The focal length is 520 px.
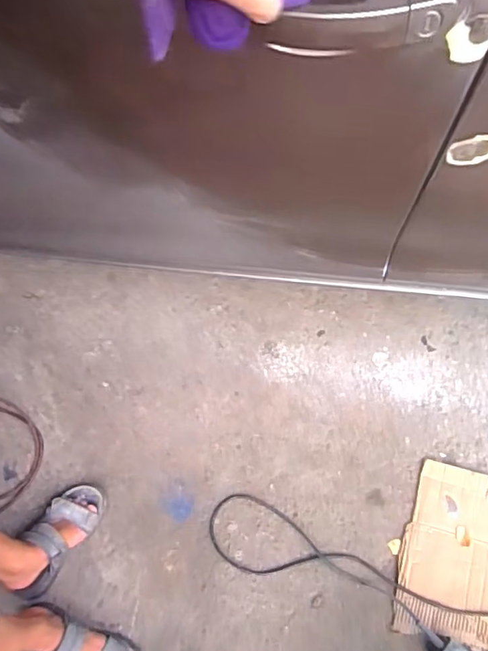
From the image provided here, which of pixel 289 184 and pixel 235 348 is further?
pixel 235 348

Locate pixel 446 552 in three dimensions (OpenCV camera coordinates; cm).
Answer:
(42.1, 47.2, 99.2)

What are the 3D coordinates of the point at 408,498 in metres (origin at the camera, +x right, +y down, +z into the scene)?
(0.355, 0.376, 1.052)

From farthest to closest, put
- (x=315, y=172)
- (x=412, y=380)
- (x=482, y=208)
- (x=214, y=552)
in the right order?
1. (x=412, y=380)
2. (x=214, y=552)
3. (x=315, y=172)
4. (x=482, y=208)

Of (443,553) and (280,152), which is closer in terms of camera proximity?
(280,152)

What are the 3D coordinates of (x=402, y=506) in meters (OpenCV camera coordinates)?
(0.341, 0.391, 1.045)

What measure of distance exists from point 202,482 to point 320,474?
259 mm

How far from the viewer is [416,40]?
1.597 feet

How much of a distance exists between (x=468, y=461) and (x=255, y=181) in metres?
0.732

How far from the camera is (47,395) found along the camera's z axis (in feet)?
3.960

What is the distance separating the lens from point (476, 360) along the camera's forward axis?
121.1 cm

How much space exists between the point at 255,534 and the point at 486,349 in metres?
0.697

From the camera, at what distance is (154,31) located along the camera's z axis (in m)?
0.449

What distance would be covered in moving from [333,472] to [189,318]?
0.509m

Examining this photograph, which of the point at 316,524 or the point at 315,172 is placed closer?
the point at 315,172

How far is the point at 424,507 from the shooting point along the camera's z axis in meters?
1.037

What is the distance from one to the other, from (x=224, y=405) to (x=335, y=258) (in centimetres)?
44.6

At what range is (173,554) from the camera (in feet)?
3.347

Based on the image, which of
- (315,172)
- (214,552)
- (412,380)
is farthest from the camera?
(412,380)

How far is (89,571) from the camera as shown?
1.013 m

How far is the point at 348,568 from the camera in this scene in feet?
3.212

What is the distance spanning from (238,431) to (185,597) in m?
0.369

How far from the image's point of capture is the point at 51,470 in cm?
112.8
